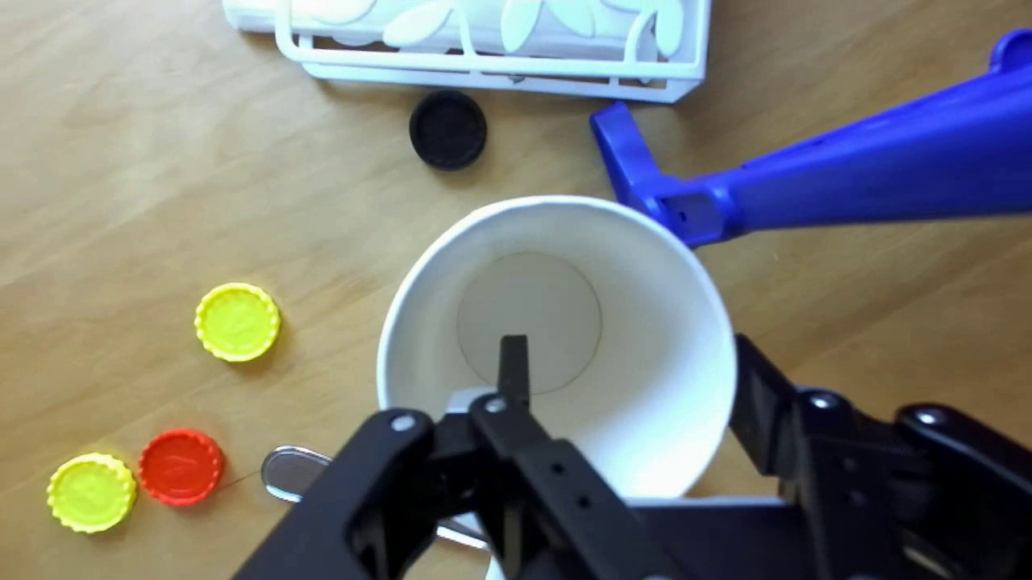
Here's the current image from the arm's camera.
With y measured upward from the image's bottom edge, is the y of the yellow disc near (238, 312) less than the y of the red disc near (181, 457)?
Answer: no
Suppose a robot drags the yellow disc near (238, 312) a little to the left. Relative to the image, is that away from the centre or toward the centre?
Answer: away from the centre
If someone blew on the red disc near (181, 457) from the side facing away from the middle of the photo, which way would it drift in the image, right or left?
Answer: right
